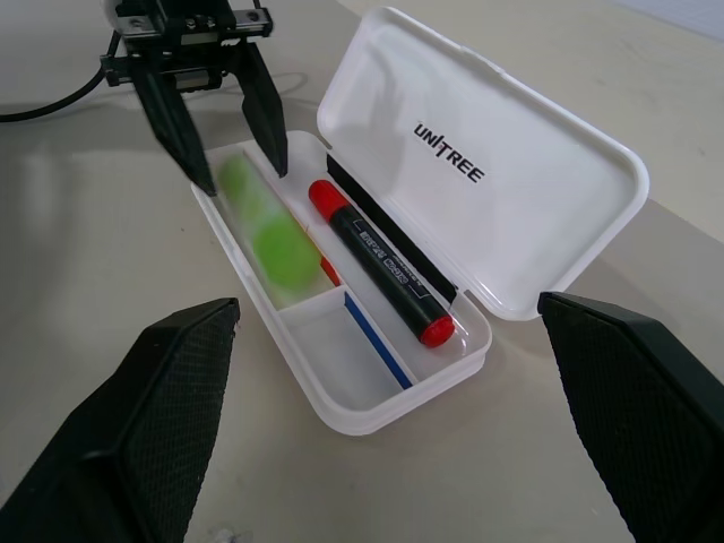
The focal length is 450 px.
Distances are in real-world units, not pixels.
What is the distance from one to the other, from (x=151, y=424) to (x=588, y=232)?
175 mm

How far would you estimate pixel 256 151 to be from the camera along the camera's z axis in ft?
0.96

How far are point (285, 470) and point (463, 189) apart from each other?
0.15 metres

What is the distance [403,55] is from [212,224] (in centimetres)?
14.4

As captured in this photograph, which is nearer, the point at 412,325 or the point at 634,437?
the point at 634,437

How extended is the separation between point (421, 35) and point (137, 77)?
149 mm

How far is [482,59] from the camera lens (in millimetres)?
204

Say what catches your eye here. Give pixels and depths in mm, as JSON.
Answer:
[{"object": "pencil case", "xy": [475, 171], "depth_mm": 218}]

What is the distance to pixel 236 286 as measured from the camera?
234mm

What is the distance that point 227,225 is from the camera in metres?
0.26

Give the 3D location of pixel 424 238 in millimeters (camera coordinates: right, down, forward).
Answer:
(37, -18, 243)

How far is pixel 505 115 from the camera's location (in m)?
0.20

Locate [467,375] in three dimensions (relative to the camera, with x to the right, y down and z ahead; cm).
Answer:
(5.1, 4.7, 20.2)

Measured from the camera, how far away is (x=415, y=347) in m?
0.21

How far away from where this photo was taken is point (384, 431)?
18.4cm

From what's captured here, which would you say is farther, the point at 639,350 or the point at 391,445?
the point at 391,445

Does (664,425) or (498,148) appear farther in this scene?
(498,148)

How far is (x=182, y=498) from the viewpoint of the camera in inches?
2.73
